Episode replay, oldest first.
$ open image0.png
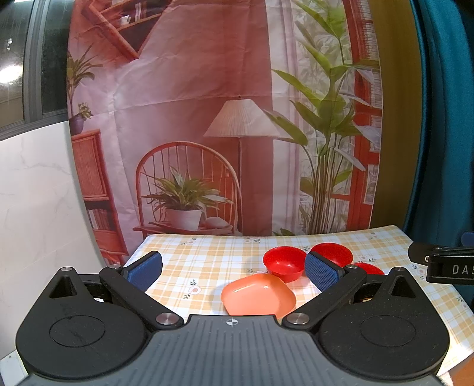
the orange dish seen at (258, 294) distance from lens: 48.4 centimeters.
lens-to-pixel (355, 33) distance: 49.6 centimeters.
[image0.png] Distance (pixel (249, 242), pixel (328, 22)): 79.6 centimeters.
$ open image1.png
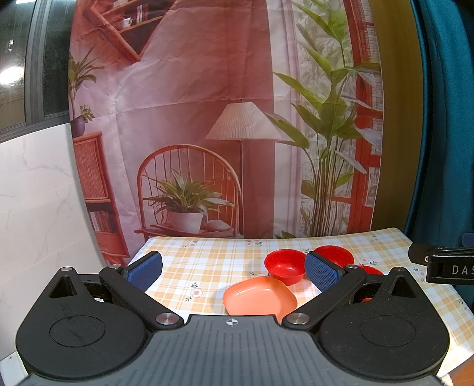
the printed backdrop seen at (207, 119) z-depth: 69.0 centimeters.
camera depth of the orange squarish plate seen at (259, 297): 48.5 centimeters.
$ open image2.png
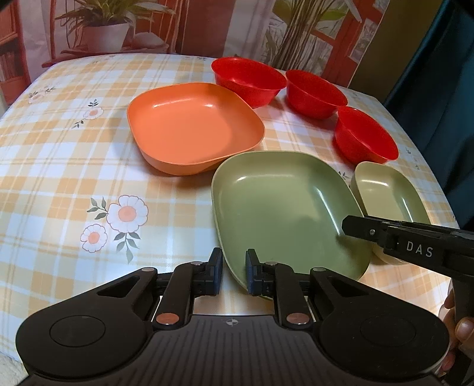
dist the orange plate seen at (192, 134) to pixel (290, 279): 21.8 centimeters.
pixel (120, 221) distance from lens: 18.4 centimeters.
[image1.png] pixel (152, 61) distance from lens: 63.0 centimeters.
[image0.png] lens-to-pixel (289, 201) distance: 76.8 centimeters.
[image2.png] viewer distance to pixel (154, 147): 23.3 centimeters.
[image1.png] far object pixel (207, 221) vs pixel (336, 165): Pixel (207, 221).
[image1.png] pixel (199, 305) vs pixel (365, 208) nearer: Pixel (199, 305).
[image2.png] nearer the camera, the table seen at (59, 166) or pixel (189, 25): The table seen at (59, 166).
